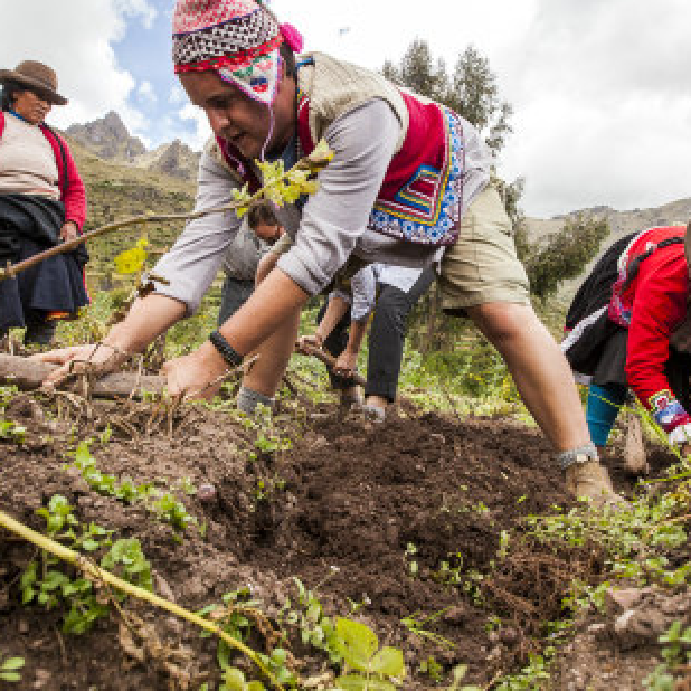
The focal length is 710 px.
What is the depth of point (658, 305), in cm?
198.1
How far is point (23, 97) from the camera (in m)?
2.569
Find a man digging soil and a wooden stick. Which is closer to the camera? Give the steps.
Man digging soil: pixel (341, 224), depth ≈ 149.4 cm
Wooden stick: pixel (23, 533), depth ≈ 78.8 cm
Depths: 78.8 < 149.4
Answer: wooden stick
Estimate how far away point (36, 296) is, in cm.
248.4
